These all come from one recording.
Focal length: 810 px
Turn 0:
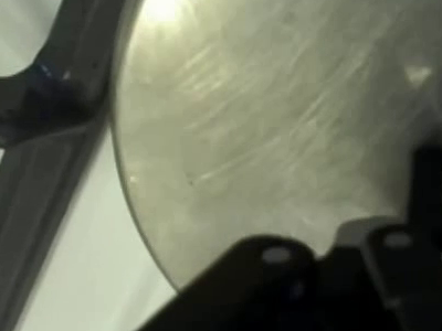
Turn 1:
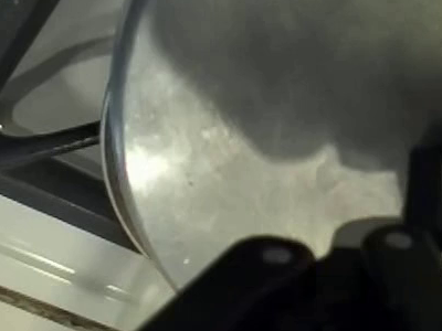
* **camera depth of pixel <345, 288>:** 4.8 inches.
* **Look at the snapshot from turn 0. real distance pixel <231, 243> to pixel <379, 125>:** 1.7 inches.
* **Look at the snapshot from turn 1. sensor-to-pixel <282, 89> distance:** 6.5 inches.
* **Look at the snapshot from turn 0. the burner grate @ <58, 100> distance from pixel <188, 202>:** 1.7 inches.
